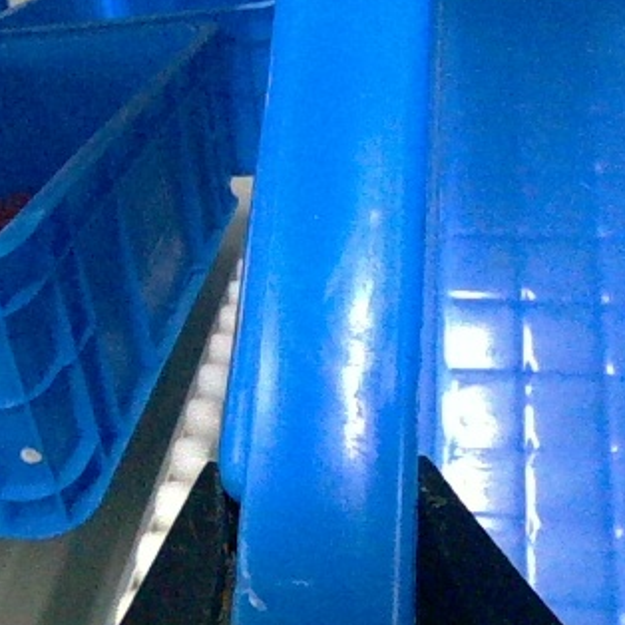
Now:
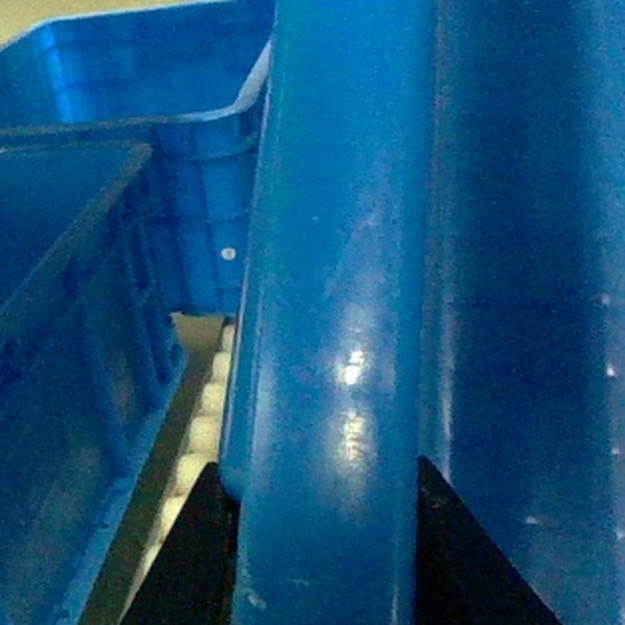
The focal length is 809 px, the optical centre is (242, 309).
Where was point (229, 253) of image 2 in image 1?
hidden
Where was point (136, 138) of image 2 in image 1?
[201, 20]
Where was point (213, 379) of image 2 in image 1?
hidden
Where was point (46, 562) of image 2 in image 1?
[155, 286]
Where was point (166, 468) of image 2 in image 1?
[224, 270]
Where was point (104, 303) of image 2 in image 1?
[187, 126]
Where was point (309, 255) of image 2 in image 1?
moved
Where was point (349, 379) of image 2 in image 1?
moved
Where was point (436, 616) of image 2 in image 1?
on the gripper
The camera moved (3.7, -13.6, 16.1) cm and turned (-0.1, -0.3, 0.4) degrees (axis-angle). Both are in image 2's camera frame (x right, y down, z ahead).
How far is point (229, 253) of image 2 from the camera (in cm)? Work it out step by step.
Match in image 1: hidden, so can't triangulate
Depth by eye: about 58.6 cm
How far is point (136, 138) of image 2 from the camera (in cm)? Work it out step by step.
Match in image 1: (201, 20)
Lens distortion: small
With the camera's turn undone = (201, 20) rotated by (0.1, 0.3, -0.4) degrees = (203, 19)
Parallax in y = 19 - 138 = -119 px
Pixels from centre = 19 - 309 = -290 px
Depth = (focal length * move down - pixels from centre * move ahead) / parallax = (809 * (-13.6) - (-290) * 16.1) / (-119) = (-11002.4 - (-4669)) / (-119) = -6333.4 / (-119) = 53.2 cm
